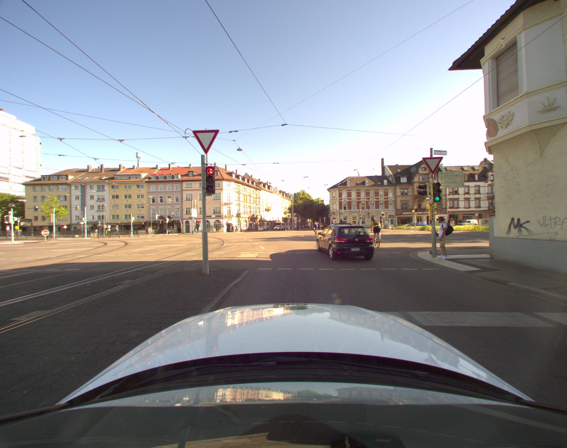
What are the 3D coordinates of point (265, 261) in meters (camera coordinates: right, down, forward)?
(-0.90, 1.51, 8.48)

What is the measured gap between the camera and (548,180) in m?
5.94

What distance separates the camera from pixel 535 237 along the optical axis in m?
6.32

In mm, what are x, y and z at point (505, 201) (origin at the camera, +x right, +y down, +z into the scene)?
(7390, -703, 7197)

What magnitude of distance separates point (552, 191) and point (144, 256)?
1517 cm

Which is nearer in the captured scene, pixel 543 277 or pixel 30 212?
pixel 543 277

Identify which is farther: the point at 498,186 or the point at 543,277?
the point at 498,186

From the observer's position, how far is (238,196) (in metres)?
62.4

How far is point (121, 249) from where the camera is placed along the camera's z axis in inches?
557

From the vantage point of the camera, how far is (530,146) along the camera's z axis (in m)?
6.27

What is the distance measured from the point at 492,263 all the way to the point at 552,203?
225 centimetres

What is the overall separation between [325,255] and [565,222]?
7.20 meters

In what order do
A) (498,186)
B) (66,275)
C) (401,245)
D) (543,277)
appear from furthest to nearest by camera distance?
(401,245)
(498,186)
(66,275)
(543,277)

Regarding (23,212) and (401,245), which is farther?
(23,212)

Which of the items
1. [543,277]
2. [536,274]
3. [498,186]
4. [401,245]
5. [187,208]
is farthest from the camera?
[187,208]

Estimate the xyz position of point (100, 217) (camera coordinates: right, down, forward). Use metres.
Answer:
(-51.65, -1.54, 58.48)

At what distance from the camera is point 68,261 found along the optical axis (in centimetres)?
913

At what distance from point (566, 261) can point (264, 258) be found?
9.01 meters

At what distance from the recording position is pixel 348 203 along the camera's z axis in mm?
57507

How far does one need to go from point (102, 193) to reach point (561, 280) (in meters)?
79.1

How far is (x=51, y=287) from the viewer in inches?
200

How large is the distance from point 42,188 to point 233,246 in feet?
261

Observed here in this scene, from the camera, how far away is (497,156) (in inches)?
291
